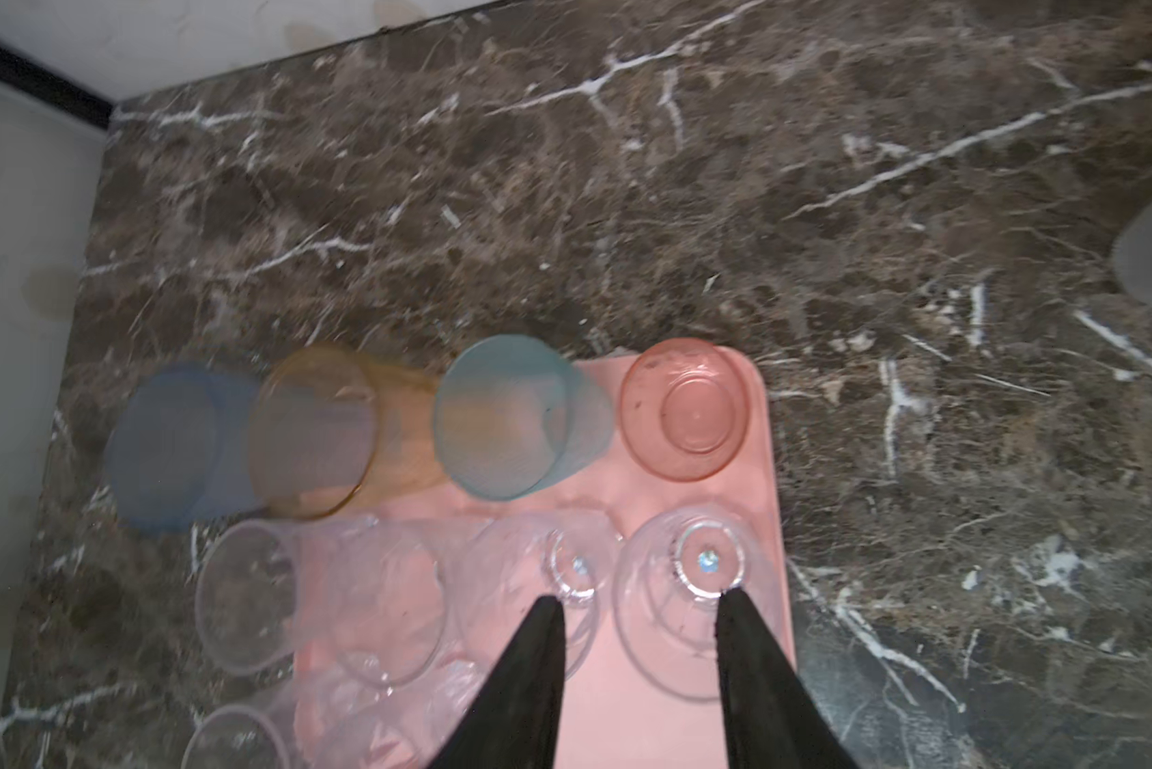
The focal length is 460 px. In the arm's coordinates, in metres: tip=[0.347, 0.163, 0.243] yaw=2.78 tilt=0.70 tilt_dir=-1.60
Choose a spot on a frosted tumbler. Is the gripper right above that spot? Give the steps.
Frosted tumbler: pixel (526, 417)
Where the gripper would land: (725, 500)
Gap right in the picture ≈ -0.089 m
Gap up in the picture ≈ 0.046 m
Picture right, in the arm's axes = (cos(yaw), sin(yaw)) = (cos(2.78), sin(2.78)) = (-0.935, 0.354)
Picture up, in the arm's axes = (-sin(yaw), cos(yaw)) = (-0.354, -0.935)
Move = gap right × picture right + gap up × picture up = -0.089 × (-0.935, 0.354) + 0.046 × (-0.354, -0.935) = (0.067, -0.075) m
New position = tip + move = (0.347, 0.163) + (0.067, -0.075) = (0.414, 0.088) m
Distance to move = √(0.067² + (-0.075)²) = 0.101 m
Lined up (within 0.02 m)? 0.101 ≥ 0.02, so no
